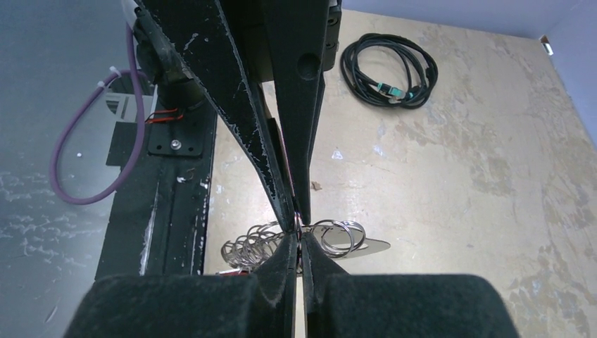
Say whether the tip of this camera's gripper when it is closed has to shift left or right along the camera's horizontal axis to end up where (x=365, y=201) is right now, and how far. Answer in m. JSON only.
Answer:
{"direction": "right", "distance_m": 0.089}

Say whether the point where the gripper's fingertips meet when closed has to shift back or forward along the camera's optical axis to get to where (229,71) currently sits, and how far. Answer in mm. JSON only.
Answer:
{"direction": "back", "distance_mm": 50}

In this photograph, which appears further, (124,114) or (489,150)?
(489,150)

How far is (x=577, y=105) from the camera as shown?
2.096 ft

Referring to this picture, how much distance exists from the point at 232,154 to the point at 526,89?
607 mm

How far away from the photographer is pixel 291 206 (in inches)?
5.59

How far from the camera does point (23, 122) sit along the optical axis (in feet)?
1.269

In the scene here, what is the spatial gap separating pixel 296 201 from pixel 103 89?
0.420 metres

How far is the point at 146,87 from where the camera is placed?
43.6cm

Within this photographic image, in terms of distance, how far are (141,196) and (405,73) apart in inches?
18.99

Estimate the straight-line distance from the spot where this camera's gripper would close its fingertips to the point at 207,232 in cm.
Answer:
26.6

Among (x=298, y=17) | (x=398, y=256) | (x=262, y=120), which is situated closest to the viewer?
(x=298, y=17)

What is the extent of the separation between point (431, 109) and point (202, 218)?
425mm

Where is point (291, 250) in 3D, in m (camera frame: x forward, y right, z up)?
(0.107, -0.005, -0.027)

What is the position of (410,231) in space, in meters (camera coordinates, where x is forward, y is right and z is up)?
(0.434, 0.151, -0.083)

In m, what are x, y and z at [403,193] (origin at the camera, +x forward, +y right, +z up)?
(0.459, 0.148, -0.030)

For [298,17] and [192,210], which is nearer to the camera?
[298,17]

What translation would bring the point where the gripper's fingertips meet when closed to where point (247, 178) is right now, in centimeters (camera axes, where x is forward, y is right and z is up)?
(27.3, -7.6, 1.9)

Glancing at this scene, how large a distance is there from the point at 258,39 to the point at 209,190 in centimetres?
32.8

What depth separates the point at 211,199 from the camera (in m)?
0.399

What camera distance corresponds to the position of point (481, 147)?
20.80 inches

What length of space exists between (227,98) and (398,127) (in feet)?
1.468

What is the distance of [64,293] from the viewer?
1.049ft

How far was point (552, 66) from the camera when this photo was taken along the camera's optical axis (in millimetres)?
678

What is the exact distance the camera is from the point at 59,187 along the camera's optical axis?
1.185 ft

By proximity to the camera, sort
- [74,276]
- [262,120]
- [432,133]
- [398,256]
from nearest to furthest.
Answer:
[262,120]
[74,276]
[398,256]
[432,133]

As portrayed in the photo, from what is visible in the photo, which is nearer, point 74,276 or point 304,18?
point 304,18
